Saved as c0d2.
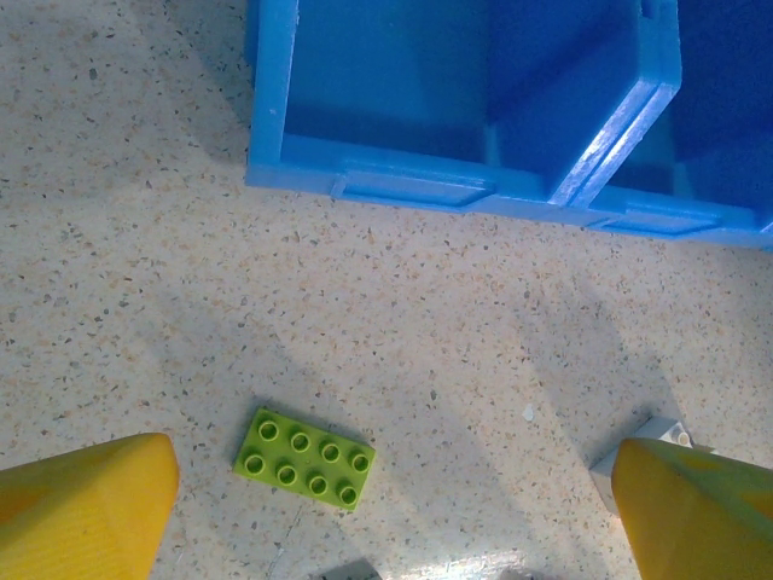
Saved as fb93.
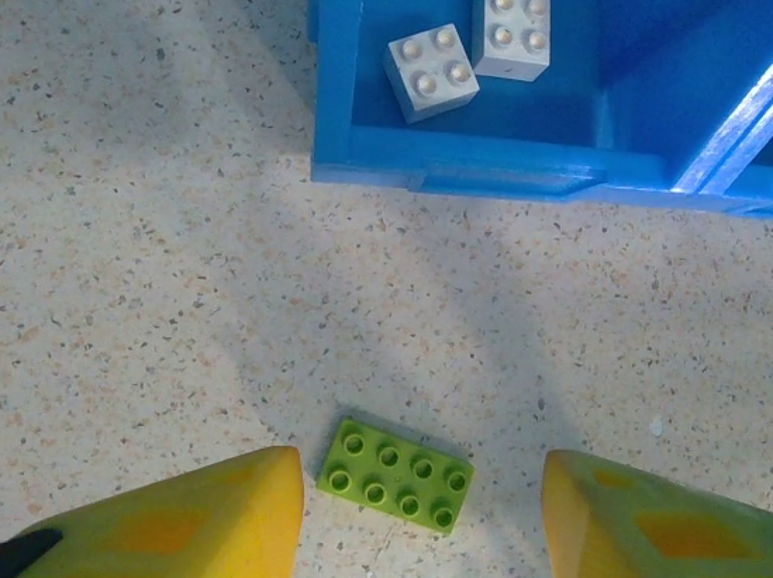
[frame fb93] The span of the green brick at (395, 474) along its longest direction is 6.4 centimetres.
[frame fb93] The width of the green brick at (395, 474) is 3.1 centimetres.
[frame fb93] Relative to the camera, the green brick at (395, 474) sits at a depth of 23.4 centimetres.
